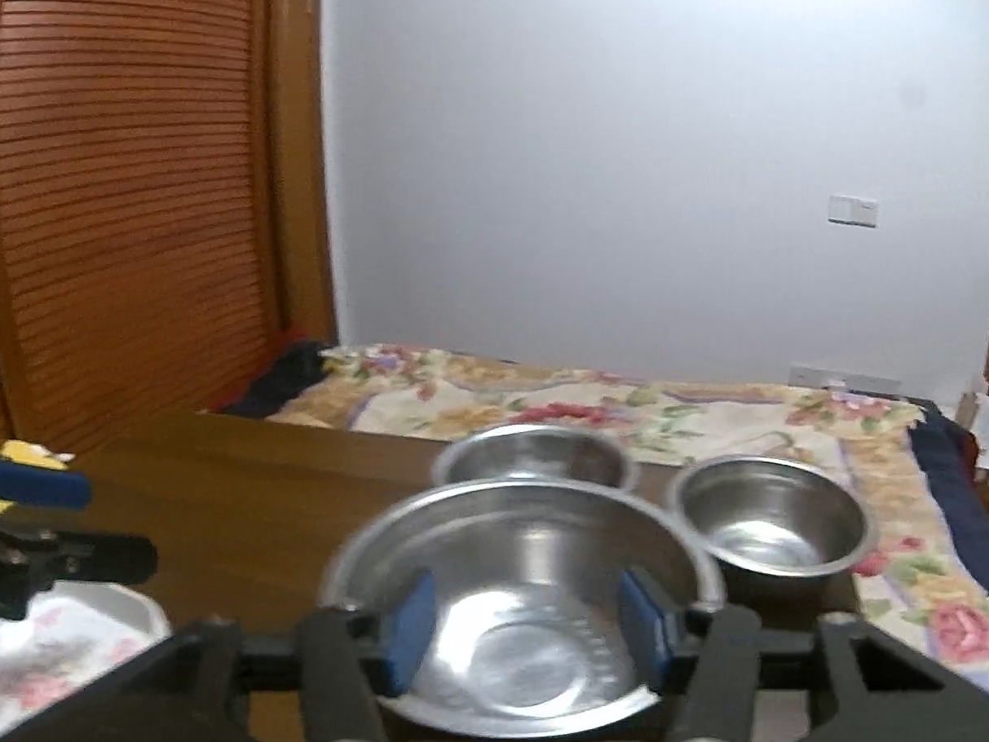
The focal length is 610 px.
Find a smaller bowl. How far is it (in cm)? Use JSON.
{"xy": [525, 450], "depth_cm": 42.7}
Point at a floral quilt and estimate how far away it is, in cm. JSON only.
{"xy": [915, 586], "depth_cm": 67.8}
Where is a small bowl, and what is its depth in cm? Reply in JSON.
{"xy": [779, 527], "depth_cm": 36.7}
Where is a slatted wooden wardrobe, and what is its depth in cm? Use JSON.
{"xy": [77, 273], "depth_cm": 77.3}
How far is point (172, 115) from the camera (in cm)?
88.6
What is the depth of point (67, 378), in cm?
78.8
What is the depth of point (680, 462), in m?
1.040
